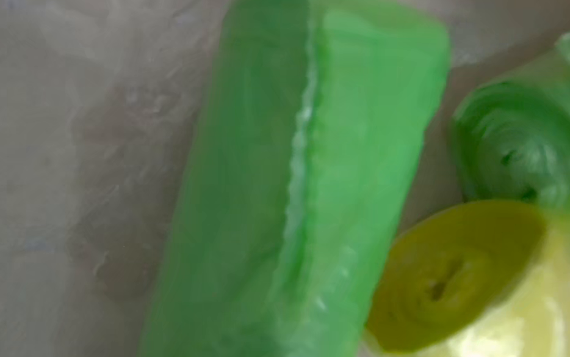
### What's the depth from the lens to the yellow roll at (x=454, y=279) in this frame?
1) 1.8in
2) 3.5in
2

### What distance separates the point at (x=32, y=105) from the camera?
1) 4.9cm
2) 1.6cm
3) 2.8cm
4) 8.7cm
4

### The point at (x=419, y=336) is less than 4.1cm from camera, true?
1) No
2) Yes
1

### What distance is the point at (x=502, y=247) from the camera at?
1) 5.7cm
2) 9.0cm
2

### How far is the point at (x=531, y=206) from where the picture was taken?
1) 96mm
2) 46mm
1

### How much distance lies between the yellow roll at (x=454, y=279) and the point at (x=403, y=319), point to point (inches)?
0.5in.

